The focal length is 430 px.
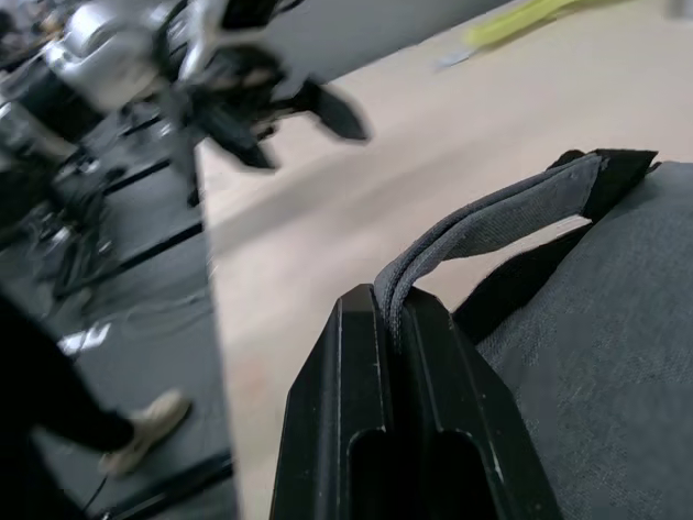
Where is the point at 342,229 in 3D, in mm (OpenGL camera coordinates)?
(-3, 27, -374)

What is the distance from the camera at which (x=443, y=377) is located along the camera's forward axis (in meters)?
0.064

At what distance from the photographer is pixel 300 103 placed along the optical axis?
0.315m

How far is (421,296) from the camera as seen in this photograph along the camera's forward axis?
0.082 m

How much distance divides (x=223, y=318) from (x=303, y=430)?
0.291m

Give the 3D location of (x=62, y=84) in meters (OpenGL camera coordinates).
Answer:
(-0.201, 0.124, -0.300)

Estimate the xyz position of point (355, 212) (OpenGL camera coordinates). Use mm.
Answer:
(8, 42, -386)

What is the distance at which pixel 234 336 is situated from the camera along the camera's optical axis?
317 mm

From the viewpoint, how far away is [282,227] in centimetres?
40.5

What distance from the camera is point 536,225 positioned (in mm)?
108

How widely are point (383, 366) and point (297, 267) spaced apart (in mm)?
291

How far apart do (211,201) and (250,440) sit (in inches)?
11.82

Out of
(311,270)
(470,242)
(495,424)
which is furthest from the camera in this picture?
(311,270)

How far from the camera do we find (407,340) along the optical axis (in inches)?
2.85

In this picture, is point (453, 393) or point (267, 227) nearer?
point (453, 393)

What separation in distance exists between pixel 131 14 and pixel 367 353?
0.335 meters

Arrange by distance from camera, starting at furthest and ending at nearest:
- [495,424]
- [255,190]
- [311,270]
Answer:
[255,190] → [311,270] → [495,424]

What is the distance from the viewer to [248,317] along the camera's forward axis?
1.081 ft

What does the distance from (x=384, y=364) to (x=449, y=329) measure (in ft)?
0.046

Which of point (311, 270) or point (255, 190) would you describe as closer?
point (311, 270)

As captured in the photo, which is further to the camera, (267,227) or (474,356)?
(267,227)

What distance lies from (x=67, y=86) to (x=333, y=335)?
329 mm

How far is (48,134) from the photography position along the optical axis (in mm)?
311
